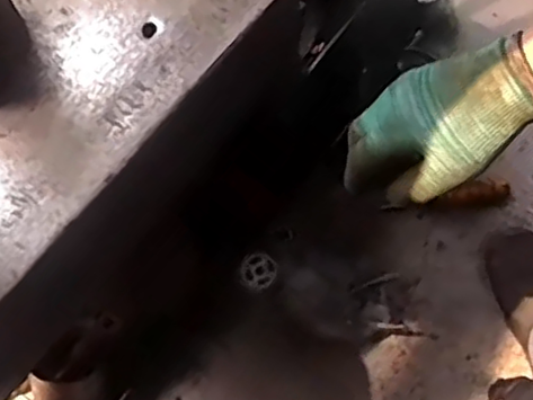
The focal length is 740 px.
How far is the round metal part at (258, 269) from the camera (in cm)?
95.3
